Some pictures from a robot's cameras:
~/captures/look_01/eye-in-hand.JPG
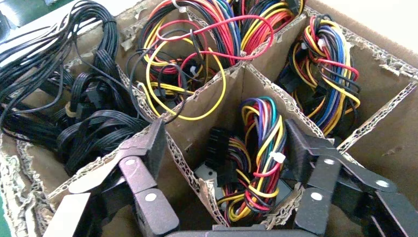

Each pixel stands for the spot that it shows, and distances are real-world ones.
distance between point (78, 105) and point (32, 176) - 58 mm.
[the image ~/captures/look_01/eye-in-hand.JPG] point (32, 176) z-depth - 152 mm.
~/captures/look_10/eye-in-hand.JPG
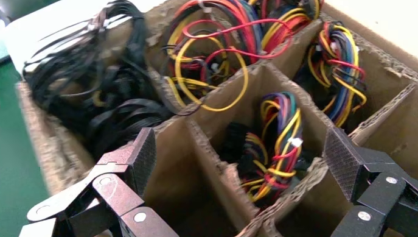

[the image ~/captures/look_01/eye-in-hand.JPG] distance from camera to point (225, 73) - 181 mm.
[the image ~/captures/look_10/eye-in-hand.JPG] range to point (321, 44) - 222 mm.
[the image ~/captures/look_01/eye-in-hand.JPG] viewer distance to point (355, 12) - 190 mm.
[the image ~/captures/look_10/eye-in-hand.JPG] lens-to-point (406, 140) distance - 230 mm.
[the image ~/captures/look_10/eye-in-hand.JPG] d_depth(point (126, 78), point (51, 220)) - 138 mm.
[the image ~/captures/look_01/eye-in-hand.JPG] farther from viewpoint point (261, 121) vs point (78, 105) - Point (78, 105).
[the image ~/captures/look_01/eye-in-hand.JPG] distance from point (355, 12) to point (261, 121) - 125 mm.
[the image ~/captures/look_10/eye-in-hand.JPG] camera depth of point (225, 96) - 217 mm.
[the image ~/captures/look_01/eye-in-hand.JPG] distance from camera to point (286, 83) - 221 mm.
